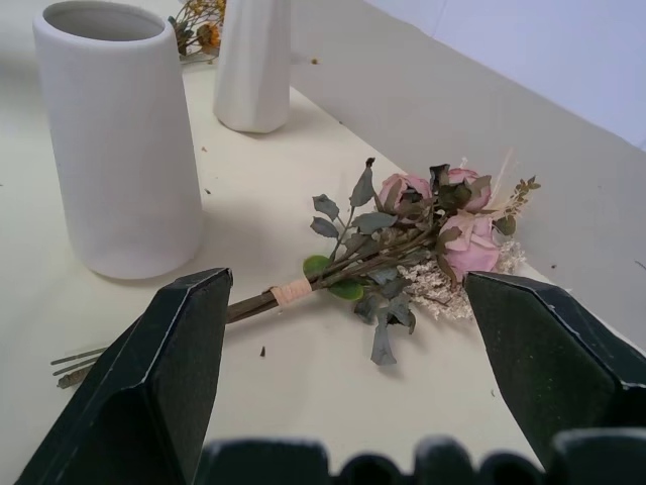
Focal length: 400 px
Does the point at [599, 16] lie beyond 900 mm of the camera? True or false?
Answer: false
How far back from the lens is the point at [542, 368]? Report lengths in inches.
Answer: 3 in
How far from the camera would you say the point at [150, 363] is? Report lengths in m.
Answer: 0.06 m
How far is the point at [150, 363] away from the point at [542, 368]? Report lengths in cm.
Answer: 7 cm
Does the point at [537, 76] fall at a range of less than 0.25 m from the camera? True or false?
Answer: false
